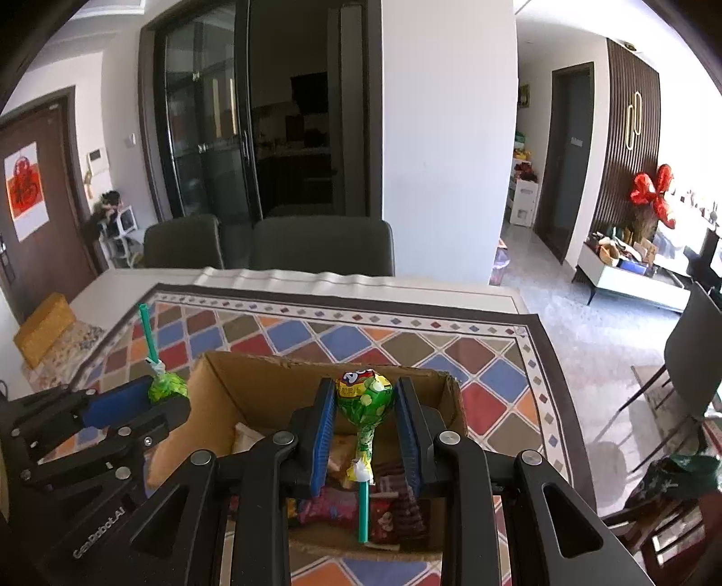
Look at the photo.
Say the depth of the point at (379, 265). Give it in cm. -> Roughly 64.6 cm
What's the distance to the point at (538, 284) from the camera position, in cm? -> Roughly 195.3 cm
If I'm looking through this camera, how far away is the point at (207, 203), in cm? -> Roughly 151.6 cm
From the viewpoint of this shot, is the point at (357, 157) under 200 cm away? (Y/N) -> Y
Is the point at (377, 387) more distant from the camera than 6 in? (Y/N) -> N
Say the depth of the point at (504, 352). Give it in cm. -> Roughly 43.2 cm
